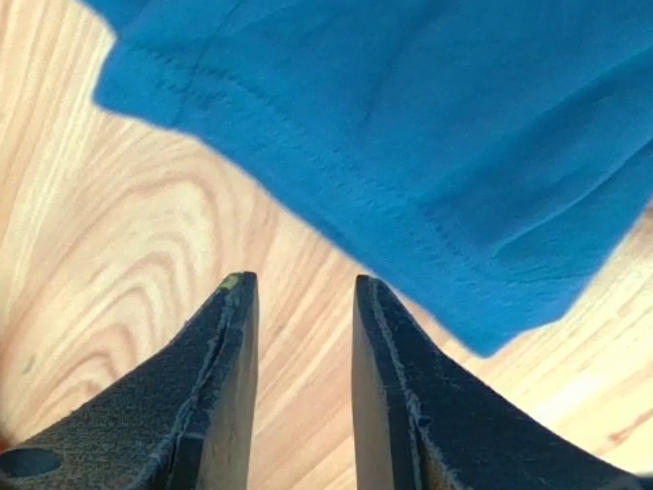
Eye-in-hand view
**What depth would a depth sensor at the camera report for the point at (264, 19)?
(a) 20.0 cm (b) 2.5 cm (c) 5.0 cm (d) 10.0 cm**
(a)

**I want the depth gap: how far behind the point at (194, 459) is the point at (642, 359)?
(a) 7.4 cm (b) 13.7 cm (c) 25.5 cm**
(b)

**Quick one: depth of the point at (115, 114)?
(a) 23.3 cm (b) 12.0 cm**
(a)

**How far is the point at (115, 114) to the point at (194, 459)?
(a) 76.6 cm (b) 17.2 cm (c) 36.2 cm**
(b)

**Quick one: depth of the point at (540, 290)?
(a) 86.8 cm (b) 42.4 cm (c) 20.8 cm (d) 10.1 cm**
(c)

**Find the distance between the point at (377, 175) and the camera.
(a) 30.9 cm (b) 21.1 cm (c) 45.2 cm**
(b)

**What distance separates the point at (540, 290) from the point at (642, 359)?
(a) 6.4 cm (b) 3.1 cm (c) 1.5 cm**
(b)

